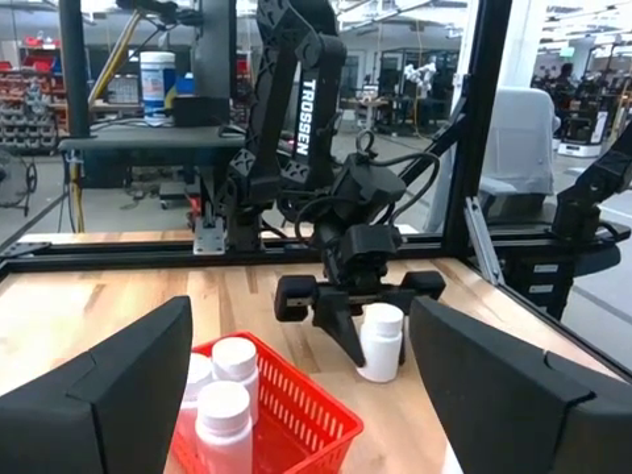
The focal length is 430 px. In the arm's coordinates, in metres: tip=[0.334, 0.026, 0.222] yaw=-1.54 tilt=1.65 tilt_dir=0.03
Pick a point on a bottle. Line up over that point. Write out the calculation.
Bottle: pixel (224, 419)
Where the gripper would land: below the image
Gap right in the image: about -0.037 m
Gap up in the image: about 0.134 m
Image right, in the arm's axes = (cos(yaw), sin(yaw)) = (cos(-1.54), sin(-1.54)) = (0.031, -1.000)
Image up, in the arm's axes = (-sin(yaw), cos(yaw)) = (1.000, 0.031)
Move = gap right * image right + gap up * image up = -0.037 * (0.031, -1.000) + 0.134 * (1.000, 0.031) = (0.133, 0.041) m
New position = tip + move = (0.334, 0.026) + (0.133, 0.041) = (0.467, 0.067) m
Distance to move = sqrt(0.133^2 + 0.041^2) = 0.139 m
Lined up before the move (within 0.02 m)? 0.139 >= 0.02, so no
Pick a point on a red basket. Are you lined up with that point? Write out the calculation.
Red basket: pixel (306, 429)
Where the gripper would land: below the image
Gap right in the image: about 0.021 m
Gap up in the image: about 0.181 m
Image right, in the arm's axes = (cos(yaw), sin(yaw)) = (cos(-1.54), sin(-1.54)) = (0.031, -1.000)
Image up, in the arm's axes = (-sin(yaw), cos(yaw)) = (1.000, 0.031)
Move = gap right * image right + gap up * image up = 0.021 * (0.031, -1.000) + 0.181 * (1.000, 0.031) = (0.182, -0.015) m
New position = tip + move = (0.334, 0.026) + (0.182, -0.015) = (0.516, 0.011) m
Distance to move = sqrt(0.182^2 + (-0.015)^2) = 0.183 m
Lined up (within 0.02 m)? 0.183 >= 0.02, so no
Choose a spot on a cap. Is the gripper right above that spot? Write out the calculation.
Cap: pixel (232, 353)
Where the gripper would land: below the image
Gap right in the image: about -0.037 m
Gap up in the image: about 0.204 m
Image right, in the arm's axes = (cos(yaw), sin(yaw)) = (cos(-1.54), sin(-1.54)) = (0.031, -1.000)
Image up, in the arm's axes = (-sin(yaw), cos(yaw)) = (1.000, 0.031)
Move = gap right * image right + gap up * image up = -0.037 * (0.031, -1.000) + 0.204 * (1.000, 0.031) = (0.203, 0.043) m
New position = tip + move = (0.334, 0.026) + (0.203, 0.043) = (0.537, 0.069) m
Distance to move = sqrt(0.203^2 + 0.043^2) = 0.208 m
Lined up (within 0.02 m)? 0.208 >= 0.02, so no
